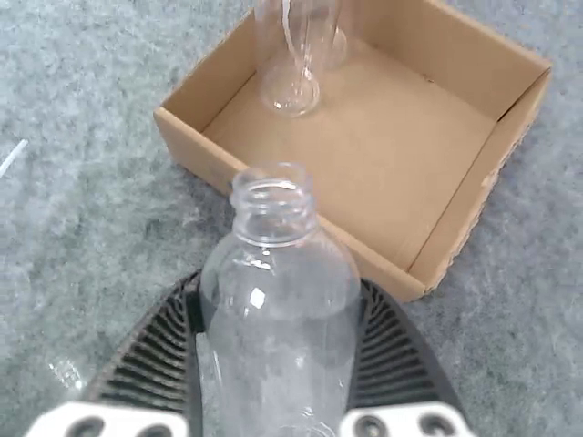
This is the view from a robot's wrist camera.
- Which is the more distant of the uncapped bottle near (276, 272) and point (299, 62)? Reply in plain English.
- Point (299, 62) is the farther one.
- How do point (368, 76) and point (377, 266) compare, which is closer to the camera? Reply in plain English.
- Point (377, 266) sits closer.
- Roughly how much farther back than point (548, 381) is point (72, 34)? Reply in plain English.
- Roughly 53 millimeters.
- How far back from the lens is point (210, 35)? Reply in plain English.
- Around 292 millimeters.
- Depth to point (552, 277), please. Reply in plain English.
- Depth: 252 millimeters.
